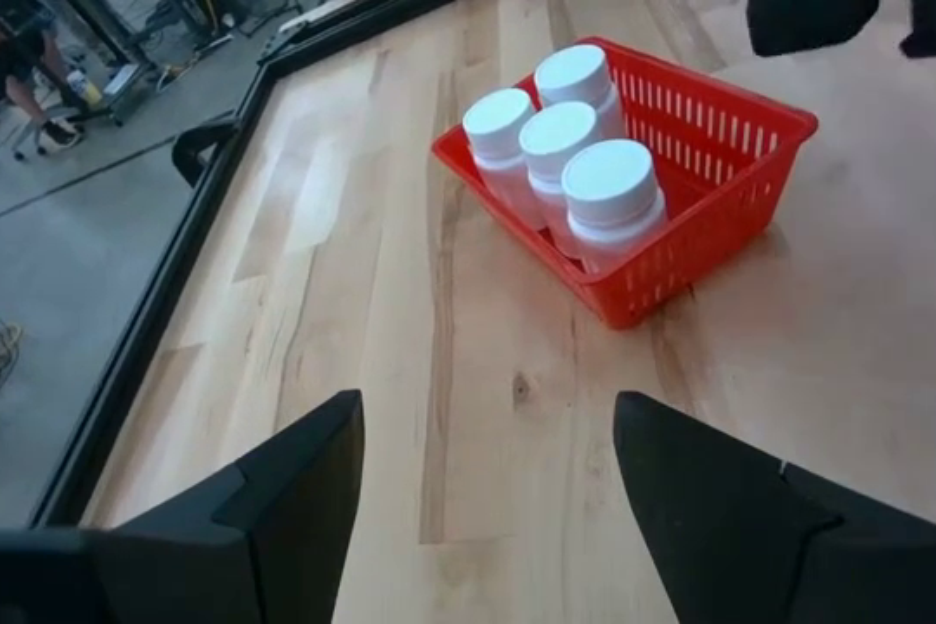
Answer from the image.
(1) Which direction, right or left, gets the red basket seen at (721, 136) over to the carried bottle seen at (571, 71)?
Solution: Left
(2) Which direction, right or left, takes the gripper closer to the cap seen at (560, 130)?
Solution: Right
